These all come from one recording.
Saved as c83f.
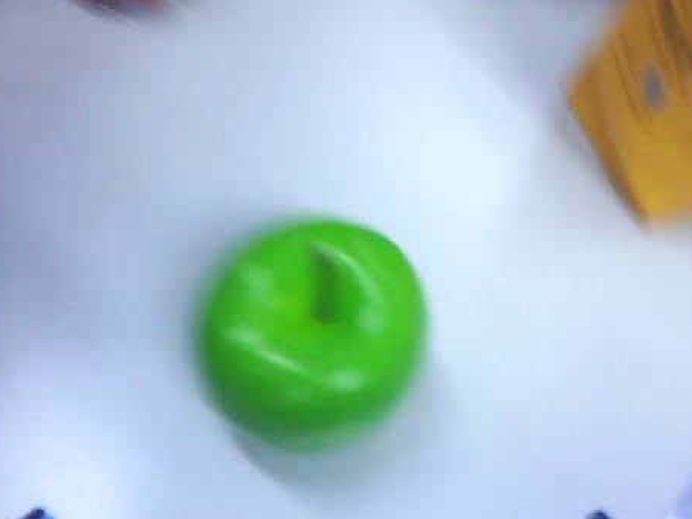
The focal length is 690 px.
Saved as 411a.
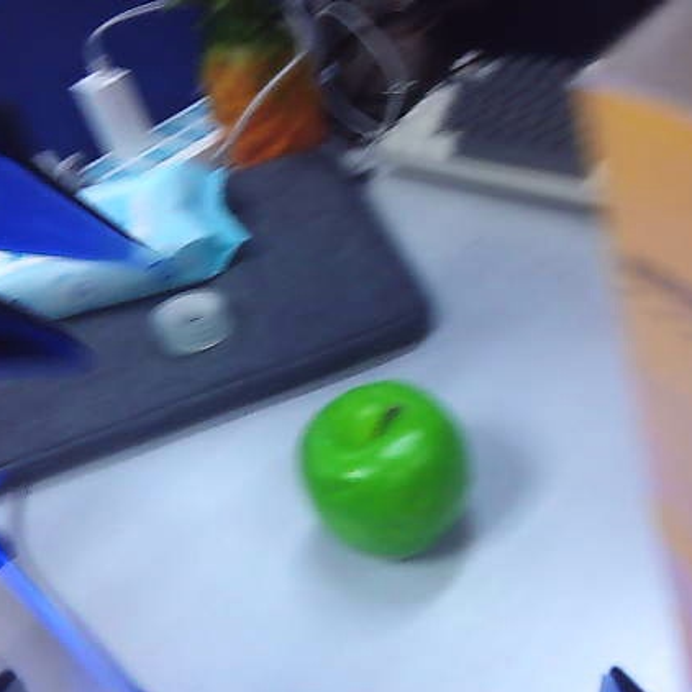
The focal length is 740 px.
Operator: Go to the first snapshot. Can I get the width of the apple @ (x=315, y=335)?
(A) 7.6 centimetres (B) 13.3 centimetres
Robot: (A)
